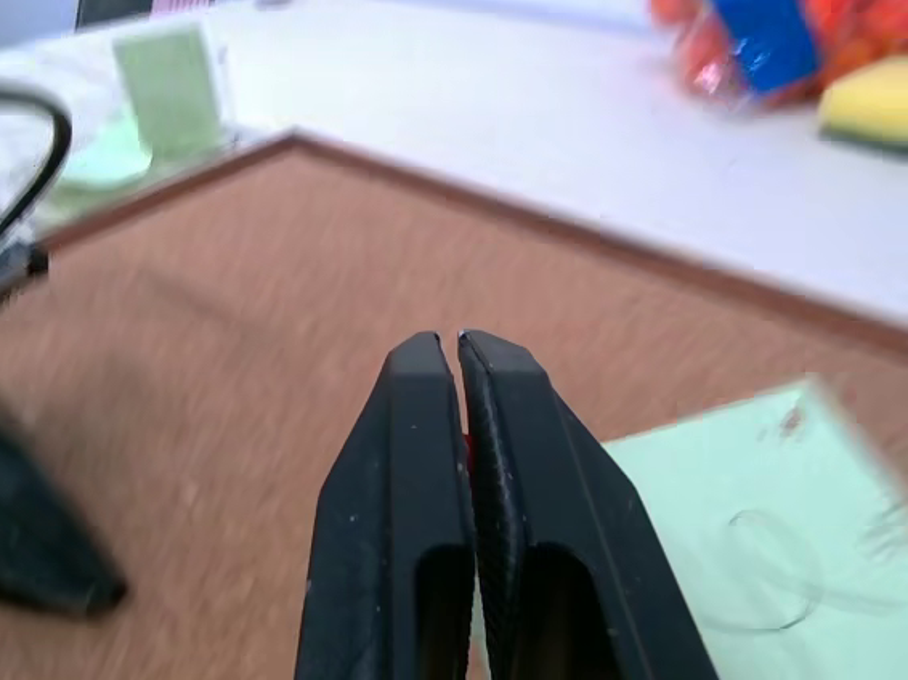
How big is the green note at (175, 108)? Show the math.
Physical size ≈ 6.9 cm
Edges: (157, 34), (187, 155)
Apparent size = √((187 - 157)² + (155 - 34)²) = 125 px
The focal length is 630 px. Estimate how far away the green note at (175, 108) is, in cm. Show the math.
Distance = focal length · physical size / apparent size = 630 · 6.9 / 125 = 34.8 cm
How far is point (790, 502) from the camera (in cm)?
15.9
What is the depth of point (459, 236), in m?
0.28
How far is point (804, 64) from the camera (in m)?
0.36
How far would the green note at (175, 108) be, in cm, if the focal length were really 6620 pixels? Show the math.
Distance = focal length · physical size / apparent size = 6620 · 6.9 / 125 = 365.4 cm
